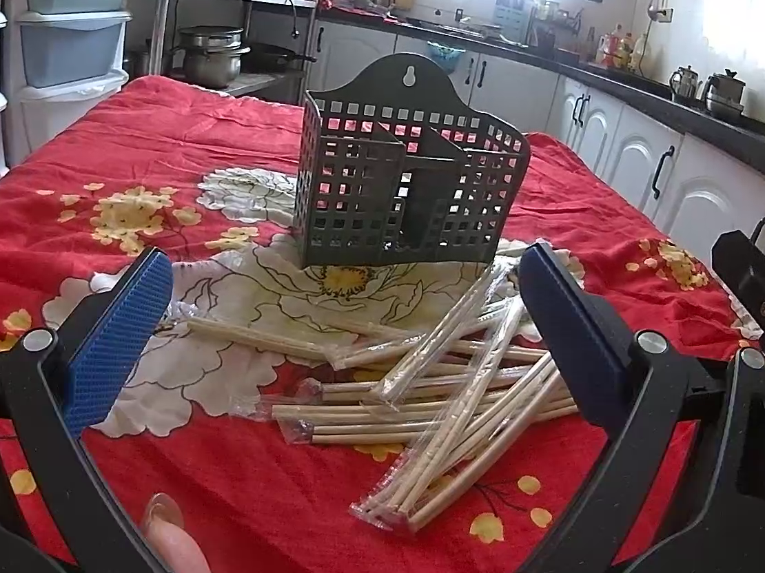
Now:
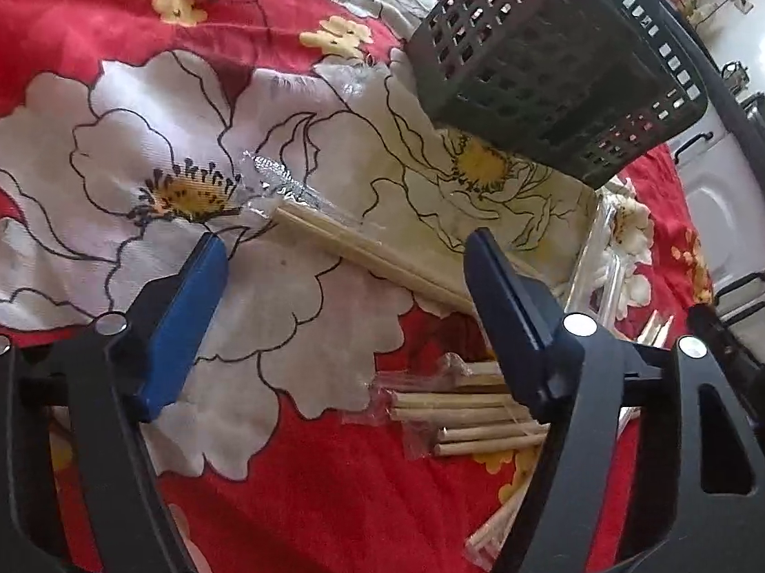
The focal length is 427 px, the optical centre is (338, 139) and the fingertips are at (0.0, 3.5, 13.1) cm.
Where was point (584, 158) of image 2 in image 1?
[456, 245]
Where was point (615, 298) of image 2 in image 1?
[512, 329]
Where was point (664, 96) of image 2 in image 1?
[479, 168]
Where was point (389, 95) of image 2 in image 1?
[259, 258]
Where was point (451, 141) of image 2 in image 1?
[313, 272]
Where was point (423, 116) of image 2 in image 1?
[288, 264]
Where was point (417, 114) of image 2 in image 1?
[283, 264]
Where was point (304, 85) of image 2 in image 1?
[201, 265]
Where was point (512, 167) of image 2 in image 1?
[372, 273]
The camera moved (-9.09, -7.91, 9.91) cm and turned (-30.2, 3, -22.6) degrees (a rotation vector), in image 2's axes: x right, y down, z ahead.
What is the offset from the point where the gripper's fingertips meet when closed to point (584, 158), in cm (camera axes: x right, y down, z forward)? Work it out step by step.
Match in image 1: (456, 245)
Lens distortion: too large to triangulate
Estimated depth ≈ 24.6 cm
Right of the camera ≈ 16.1 cm
Down from the camera ≈ 1.3 cm
From the fingertips = (right, down, depth) − fingertips = (16.1, 1.3, 24.6) − (0.0, 3.5, 13.1) = (16.1, -2.2, 11.5) cm
If I closed now, would that point be between the fingertips? no
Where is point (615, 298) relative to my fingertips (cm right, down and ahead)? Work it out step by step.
Match in image 1: (512, 329)
Lens distortion: too large to triangulate
Estimated depth ≈ 20.1 cm
Right of the camera ≈ 16.5 cm
Down from the camera ≈ 9.5 cm
From the fingertips = (right, down, depth) − fingertips = (16.5, 9.5, 20.1) − (0.0, 3.5, 13.1) = (16.5, 6.0, 7.0) cm
If I closed now, would that point be between the fingertips? no
